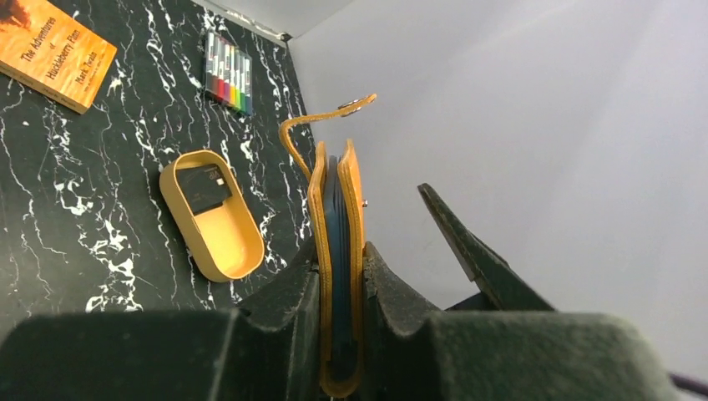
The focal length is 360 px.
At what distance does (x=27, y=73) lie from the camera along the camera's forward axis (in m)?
0.380

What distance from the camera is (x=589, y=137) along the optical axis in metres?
0.630

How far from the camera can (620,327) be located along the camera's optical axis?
0.106ft

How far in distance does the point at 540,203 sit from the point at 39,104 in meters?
0.766

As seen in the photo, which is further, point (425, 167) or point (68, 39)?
point (425, 167)

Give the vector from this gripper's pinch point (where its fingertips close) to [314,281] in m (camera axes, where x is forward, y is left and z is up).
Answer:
(-0.052, 0.007, -0.003)

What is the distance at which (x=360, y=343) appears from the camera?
0.349 ft

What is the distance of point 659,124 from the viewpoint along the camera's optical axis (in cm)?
58.2

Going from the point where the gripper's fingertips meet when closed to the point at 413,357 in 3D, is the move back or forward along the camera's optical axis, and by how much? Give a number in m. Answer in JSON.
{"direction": "back", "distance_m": 0.107}

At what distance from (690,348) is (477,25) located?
67.2 cm

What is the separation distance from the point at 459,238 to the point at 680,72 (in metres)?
0.655

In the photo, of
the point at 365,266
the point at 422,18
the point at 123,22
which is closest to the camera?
the point at 365,266

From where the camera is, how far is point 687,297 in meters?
0.573

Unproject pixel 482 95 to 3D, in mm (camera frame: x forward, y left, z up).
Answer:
(715, -268, 215)

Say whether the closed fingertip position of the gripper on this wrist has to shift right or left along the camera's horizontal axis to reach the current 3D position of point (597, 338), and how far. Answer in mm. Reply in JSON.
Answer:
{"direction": "right", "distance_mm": 24}

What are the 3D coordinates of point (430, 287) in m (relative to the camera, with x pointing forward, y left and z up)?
(0.785, -0.180, -0.182)

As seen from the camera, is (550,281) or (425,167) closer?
(550,281)

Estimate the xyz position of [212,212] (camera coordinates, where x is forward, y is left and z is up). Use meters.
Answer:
(0.548, 0.206, -0.013)

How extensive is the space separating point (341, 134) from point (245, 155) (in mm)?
289

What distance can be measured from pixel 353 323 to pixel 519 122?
2.266ft

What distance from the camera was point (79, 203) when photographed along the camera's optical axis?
15.83 inches

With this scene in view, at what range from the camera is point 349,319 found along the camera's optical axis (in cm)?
10.7

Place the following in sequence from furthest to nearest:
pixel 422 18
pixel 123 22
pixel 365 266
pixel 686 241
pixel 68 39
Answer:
pixel 422 18
pixel 686 241
pixel 123 22
pixel 68 39
pixel 365 266

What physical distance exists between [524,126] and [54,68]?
72.3 centimetres

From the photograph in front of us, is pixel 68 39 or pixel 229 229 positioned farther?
pixel 229 229

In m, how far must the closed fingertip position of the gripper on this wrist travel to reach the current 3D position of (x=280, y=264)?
0.521

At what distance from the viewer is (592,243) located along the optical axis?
636 millimetres
